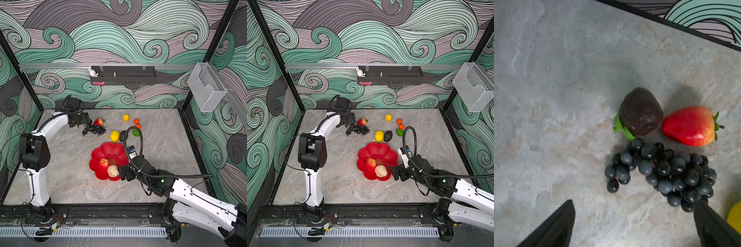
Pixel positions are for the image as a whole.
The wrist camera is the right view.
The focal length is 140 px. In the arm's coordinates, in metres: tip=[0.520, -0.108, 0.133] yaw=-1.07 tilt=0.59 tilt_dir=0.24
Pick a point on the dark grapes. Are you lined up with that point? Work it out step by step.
Dark grapes: at (663, 169)
Where the gripper would land: (621, 176)
Offset right in the picture ≈ 0.050 m
Offset up in the picture ≈ 0.010 m
Picture right, in the arm's axes = (cos(yaw), sin(yaw)) = (cos(-1.07), sin(-1.07)) = (0.480, -0.877)
Picture up, in the arm's axes = (-sin(yaw), cos(yaw)) = (0.877, 0.480)
Move = offset right · picture right + offset up · picture up = 0.050 · (0.480, -0.877) + 0.010 · (0.877, 0.480) = (0.033, -0.039) m
Target = tip + move = (0.520, -0.108) + (0.033, -0.039) = (0.553, -0.147) m
Distance to move = √(0.033² + (-0.039)²) = 0.051 m
Lined up (within 0.02 m)? 0.051 ≥ 0.02, so no
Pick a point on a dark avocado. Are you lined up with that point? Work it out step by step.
Dark avocado: at (640, 111)
Where the gripper would land: (621, 176)
Offset right in the picture ≈ 0.021 m
Offset up in the picture ≈ 0.075 m
Picture right, in the arm's axes = (cos(yaw), sin(yaw)) = (cos(-1.07), sin(-1.07)) = (0.480, -0.877)
Picture up, in the arm's axes = (-sin(yaw), cos(yaw)) = (0.877, 0.480)
Move = offset right · picture right + offset up · picture up = 0.021 · (0.480, -0.877) + 0.075 · (0.877, 0.480) = (0.076, 0.018) m
Target = tip + move = (0.520, -0.108) + (0.076, 0.018) = (0.596, -0.090) m
Distance to move = √(0.076² + 0.018²) = 0.078 m
Lined up (within 0.02 m)? 0.078 ≥ 0.02, so no
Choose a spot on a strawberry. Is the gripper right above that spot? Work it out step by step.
Strawberry: at (689, 126)
Where the gripper would land: (621, 176)
Offset right in the picture ≈ 0.093 m
Offset up in the picture ≈ 0.062 m
Picture right, in the arm's axes = (cos(yaw), sin(yaw)) = (cos(-1.07), sin(-1.07)) = (0.480, -0.877)
Picture up, in the arm's axes = (-sin(yaw), cos(yaw)) = (0.877, 0.480)
Move = offset right · picture right + offset up · picture up = 0.093 · (0.480, -0.877) + 0.062 · (0.877, 0.480) = (0.099, -0.052) m
Target = tip + move = (0.520, -0.108) + (0.099, -0.052) = (0.619, -0.160) m
Distance to move = √(0.099² + (-0.052)²) = 0.112 m
Lined up (within 0.02 m)? 0.112 ≥ 0.02, so no
